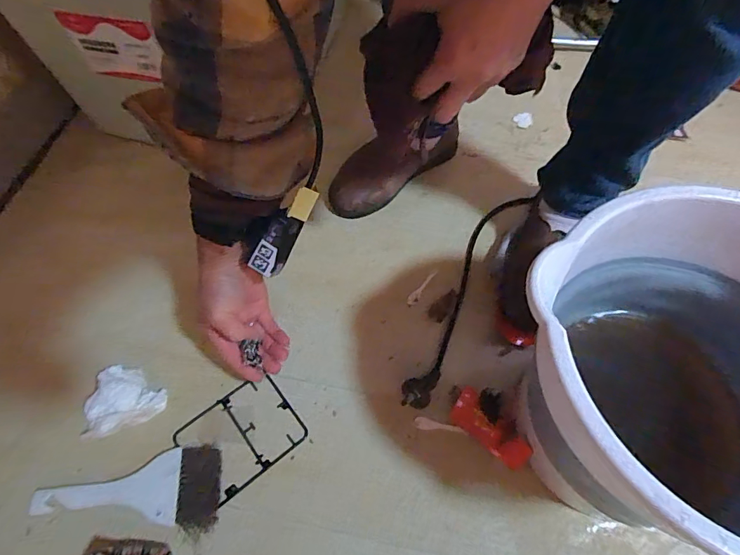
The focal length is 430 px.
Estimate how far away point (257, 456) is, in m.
0.47
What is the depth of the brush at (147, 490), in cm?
44.1
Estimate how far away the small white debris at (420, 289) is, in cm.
57.1
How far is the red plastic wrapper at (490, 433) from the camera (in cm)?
47.2
